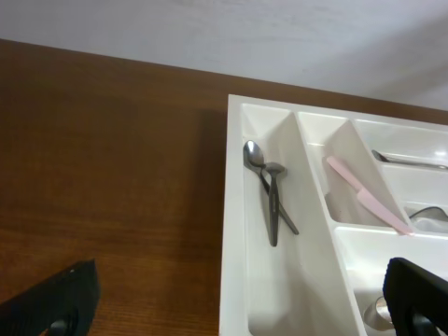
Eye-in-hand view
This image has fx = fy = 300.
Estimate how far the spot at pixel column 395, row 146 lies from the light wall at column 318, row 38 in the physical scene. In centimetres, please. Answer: 25.1 centimetres
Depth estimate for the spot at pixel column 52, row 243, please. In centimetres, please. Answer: The depth is 27.7 centimetres.
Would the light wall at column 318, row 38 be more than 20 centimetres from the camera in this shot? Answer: Yes.
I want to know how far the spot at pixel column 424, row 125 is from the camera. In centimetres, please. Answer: 42.7 centimetres from the camera.
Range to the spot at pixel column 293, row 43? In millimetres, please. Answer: Looks like 559 millimetres.
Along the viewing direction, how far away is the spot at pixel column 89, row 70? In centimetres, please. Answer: The depth is 54.5 centimetres.
